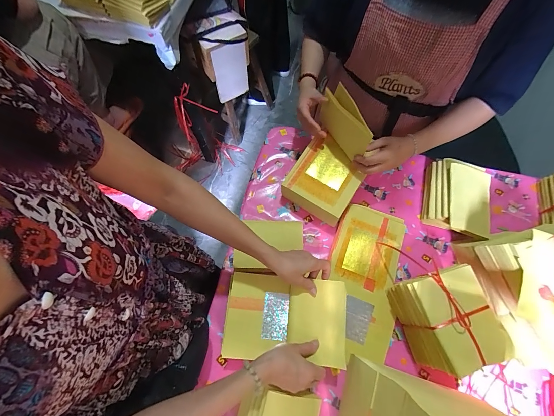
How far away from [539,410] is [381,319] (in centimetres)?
34.1

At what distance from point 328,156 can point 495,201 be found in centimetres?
46.0

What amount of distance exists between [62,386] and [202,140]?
1292mm

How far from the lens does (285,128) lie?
2.482 feet

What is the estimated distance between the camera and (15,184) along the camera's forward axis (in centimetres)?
19.2

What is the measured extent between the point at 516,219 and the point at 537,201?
7.9 centimetres

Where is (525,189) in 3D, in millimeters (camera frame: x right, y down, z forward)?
(650, -48, 679)

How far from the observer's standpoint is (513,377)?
0.537m

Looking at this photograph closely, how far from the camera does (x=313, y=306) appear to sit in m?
0.531

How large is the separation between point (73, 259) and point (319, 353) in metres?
0.432

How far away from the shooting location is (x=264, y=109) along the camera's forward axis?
1702mm

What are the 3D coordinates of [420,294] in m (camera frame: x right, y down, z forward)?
(0.269, 0.161, 0.488)

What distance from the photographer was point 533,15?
0.447m

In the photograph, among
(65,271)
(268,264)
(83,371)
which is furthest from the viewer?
(268,264)

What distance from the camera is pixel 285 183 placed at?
0.627m

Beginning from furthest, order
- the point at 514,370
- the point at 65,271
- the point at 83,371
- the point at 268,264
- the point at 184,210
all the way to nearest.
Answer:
the point at 514,370, the point at 268,264, the point at 184,210, the point at 83,371, the point at 65,271

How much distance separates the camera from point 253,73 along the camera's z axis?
5.065ft

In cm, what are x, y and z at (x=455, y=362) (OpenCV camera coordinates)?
(30.3, 26.2, 44.2)

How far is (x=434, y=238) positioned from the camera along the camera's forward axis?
25.48 inches

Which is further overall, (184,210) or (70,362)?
(184,210)

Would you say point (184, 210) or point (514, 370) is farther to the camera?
point (514, 370)

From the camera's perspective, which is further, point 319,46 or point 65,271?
point 319,46

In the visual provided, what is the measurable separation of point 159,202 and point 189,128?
1.006 meters
